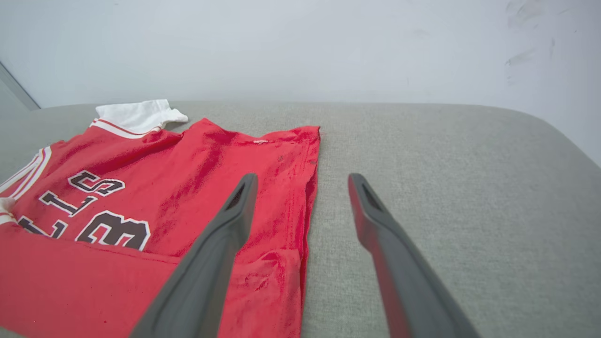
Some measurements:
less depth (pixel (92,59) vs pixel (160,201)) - pixel (160,201)
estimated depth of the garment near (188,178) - 0.244 metres
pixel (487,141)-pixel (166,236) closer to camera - pixel (166,236)
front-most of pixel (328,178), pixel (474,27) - pixel (328,178)
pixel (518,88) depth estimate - 0.471 metres
